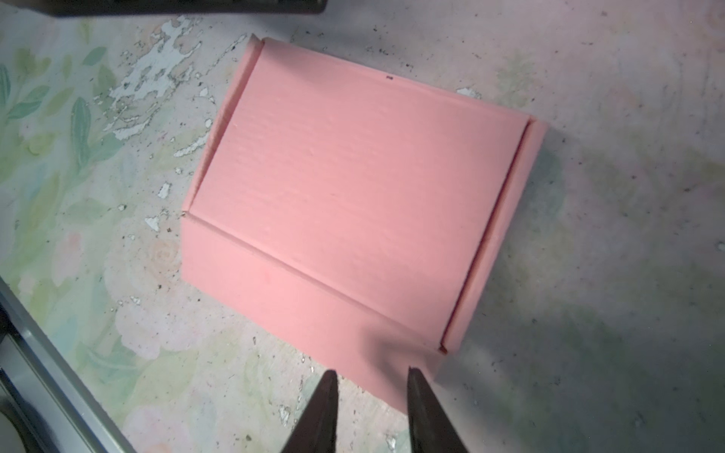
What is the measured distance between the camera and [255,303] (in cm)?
13.6

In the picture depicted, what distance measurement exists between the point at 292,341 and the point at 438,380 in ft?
0.271

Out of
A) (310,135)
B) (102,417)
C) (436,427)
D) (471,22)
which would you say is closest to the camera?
(436,427)

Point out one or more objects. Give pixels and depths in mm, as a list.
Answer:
- lid (353, 188): 120 mm

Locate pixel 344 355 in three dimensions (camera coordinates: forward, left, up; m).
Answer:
(0.124, 0.012, -0.054)

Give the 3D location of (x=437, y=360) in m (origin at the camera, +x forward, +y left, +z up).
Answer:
(0.106, -0.028, -0.048)

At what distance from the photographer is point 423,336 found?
0.106 meters

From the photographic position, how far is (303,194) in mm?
125

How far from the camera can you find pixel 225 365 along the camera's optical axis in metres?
0.170

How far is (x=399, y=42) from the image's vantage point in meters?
0.171

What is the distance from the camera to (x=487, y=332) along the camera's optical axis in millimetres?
141

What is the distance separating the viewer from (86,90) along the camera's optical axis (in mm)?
227

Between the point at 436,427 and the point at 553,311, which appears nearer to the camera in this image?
the point at 436,427

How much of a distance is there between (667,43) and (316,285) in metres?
0.223

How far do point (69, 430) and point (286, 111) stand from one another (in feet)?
0.892

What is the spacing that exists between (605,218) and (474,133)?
0.089 metres

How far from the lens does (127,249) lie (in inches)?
7.79

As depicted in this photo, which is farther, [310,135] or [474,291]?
[310,135]
